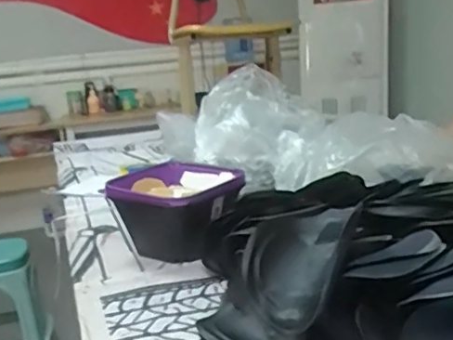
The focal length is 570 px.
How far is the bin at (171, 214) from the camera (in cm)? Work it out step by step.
Opposite edges: (104, 188), (242, 188)
True size: about 22.5 cm
Size in pixels = 242 - 104 = 138 px
Depth = focal length * true size / size in pixels = 570 * 22.5 / 138 = 92.9 cm
